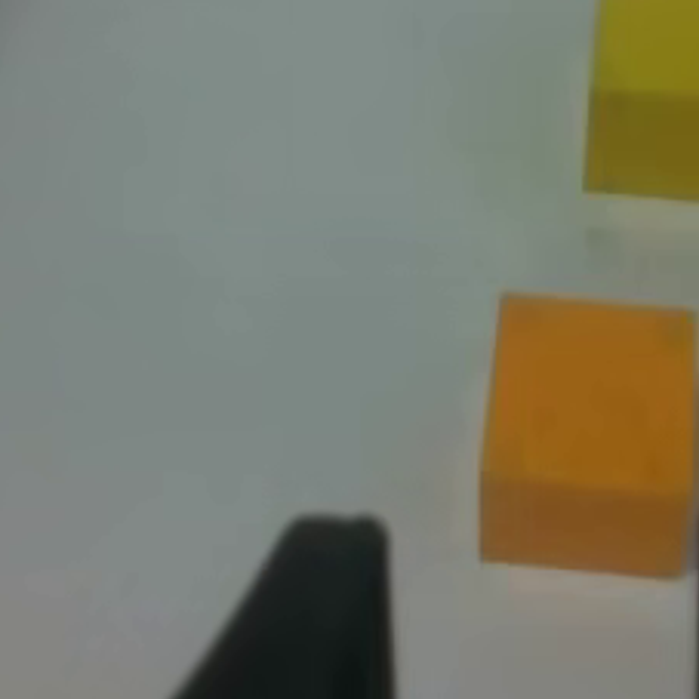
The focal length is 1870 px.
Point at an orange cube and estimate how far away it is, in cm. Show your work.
Pixel: (586, 429)
Endpoints: (580, 568), (604, 304)
Apparent size = √((604 − 580)² + (568 − 304)²) = 265 px
Real size ≈ 5.3 cm
Depth = focal length × real size ÷ apparent size = 1870 × 5.3 ÷ 265 = 37.4 cm
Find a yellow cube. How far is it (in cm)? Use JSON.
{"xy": [678, 75], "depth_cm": 41.3}
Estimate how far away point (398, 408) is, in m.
0.41
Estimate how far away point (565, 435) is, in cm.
36.2
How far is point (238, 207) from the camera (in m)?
0.44
